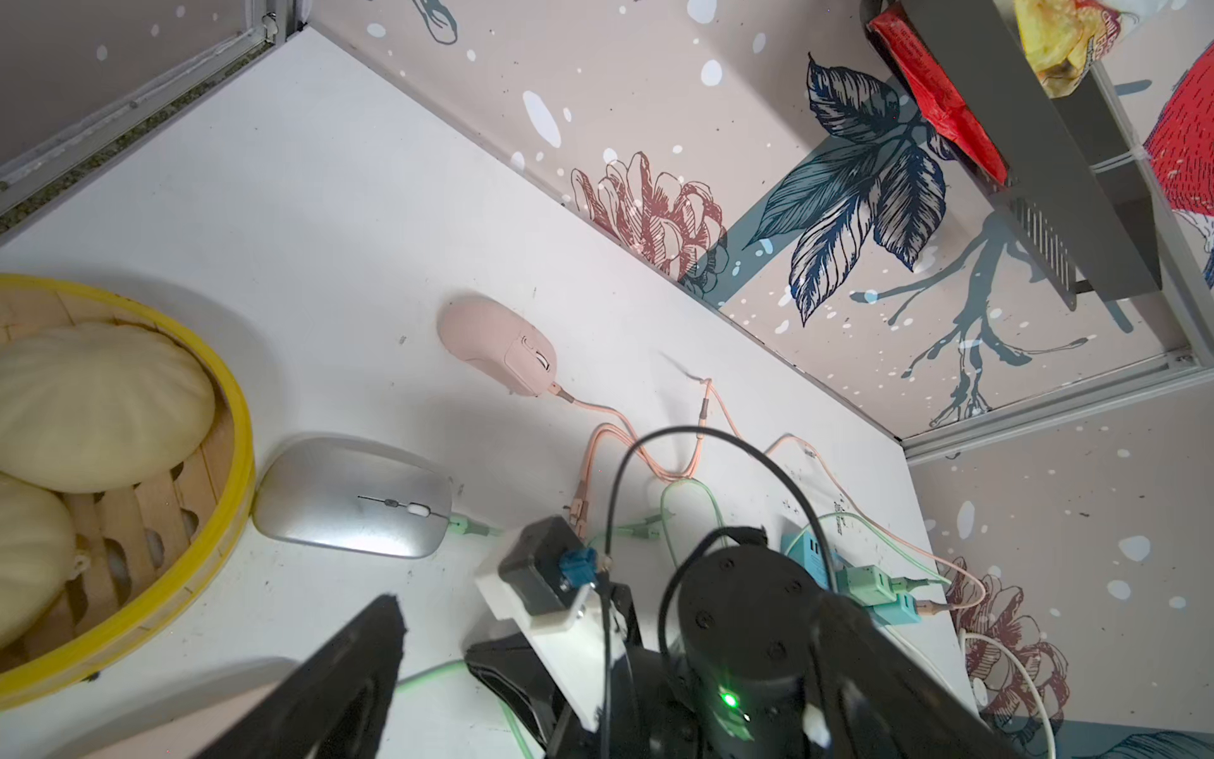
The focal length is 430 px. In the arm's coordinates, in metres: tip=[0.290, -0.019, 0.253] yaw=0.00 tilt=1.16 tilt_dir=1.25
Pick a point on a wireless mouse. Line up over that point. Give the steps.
Wireless mouse: pixel (487, 336)
Spot straight below the gripper: (375, 651)
Offset right in the picture ≈ 0.022 m
Offset up in the picture ≈ 0.211 m
Picture right, in the arm's axes = (cos(yaw), sin(yaw)) = (cos(0.00), sin(0.00)) = (1.000, 0.000)
Picture up, in the arm's axes = (-sin(yaw), cos(yaw)) = (0.000, 1.000)
Move = offset right * picture right + offset up * picture up = 0.022 * (1.000, 0.000) + 0.211 * (0.000, 1.000) = (0.022, 0.211) m
Goal = tip + move = (0.290, -0.019) + (0.022, 0.211) = (0.312, 0.192) m
Length of the move = sqrt(0.022^2 + 0.211^2) = 0.212 m
Lined up before the move (within 0.02 m)? 0.212 >= 0.02, so no
